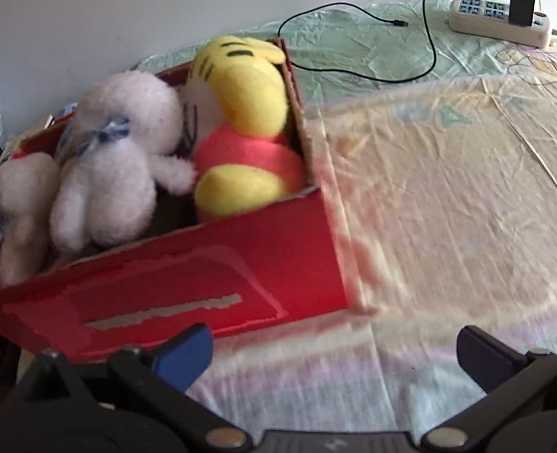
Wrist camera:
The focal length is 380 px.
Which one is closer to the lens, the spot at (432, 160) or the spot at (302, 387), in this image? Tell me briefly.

The spot at (302, 387) is in front.

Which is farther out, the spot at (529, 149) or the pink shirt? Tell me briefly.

Farther: the spot at (529, 149)

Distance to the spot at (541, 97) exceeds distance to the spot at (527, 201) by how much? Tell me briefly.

Approximately 74 mm.

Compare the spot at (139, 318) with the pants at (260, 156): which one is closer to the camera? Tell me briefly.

I can't find the pants in this picture.

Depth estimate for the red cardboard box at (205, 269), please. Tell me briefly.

About 203 mm from the camera.

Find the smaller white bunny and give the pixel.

(20, 203)

